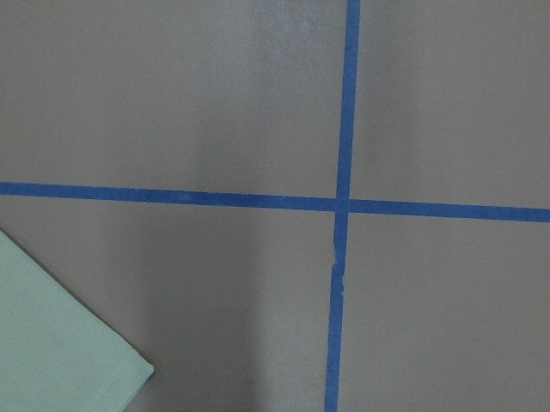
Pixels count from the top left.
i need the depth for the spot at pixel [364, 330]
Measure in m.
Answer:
0.302 meters
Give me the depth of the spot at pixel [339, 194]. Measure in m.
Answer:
0.302 meters
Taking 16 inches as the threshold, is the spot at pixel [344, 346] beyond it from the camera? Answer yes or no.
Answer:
no
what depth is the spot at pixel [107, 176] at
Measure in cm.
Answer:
30.8 centimeters
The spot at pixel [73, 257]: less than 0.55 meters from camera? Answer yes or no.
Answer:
yes
